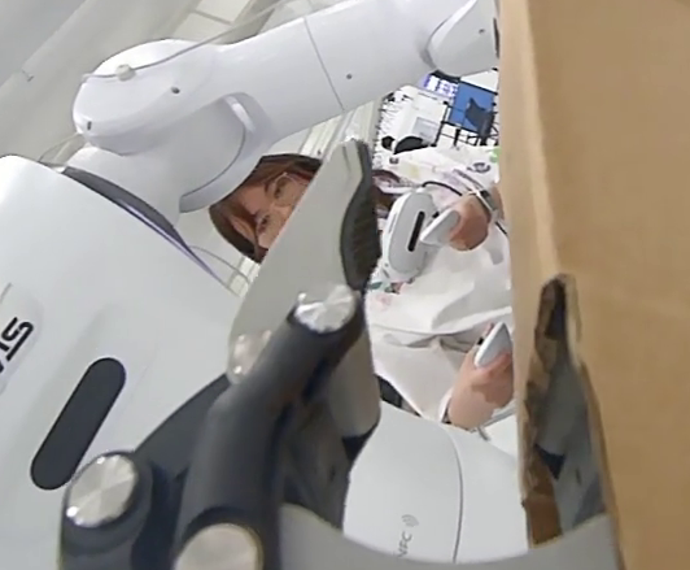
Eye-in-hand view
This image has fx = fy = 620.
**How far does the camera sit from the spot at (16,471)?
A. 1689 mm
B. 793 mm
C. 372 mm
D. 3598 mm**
C

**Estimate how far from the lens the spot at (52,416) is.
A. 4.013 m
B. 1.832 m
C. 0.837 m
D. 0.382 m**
D

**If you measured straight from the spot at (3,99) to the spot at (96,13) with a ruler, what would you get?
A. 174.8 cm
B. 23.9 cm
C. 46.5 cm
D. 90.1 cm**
D

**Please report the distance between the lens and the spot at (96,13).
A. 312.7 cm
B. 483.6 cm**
B

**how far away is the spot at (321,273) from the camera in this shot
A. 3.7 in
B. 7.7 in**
A

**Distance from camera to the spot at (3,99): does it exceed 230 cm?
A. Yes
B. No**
A

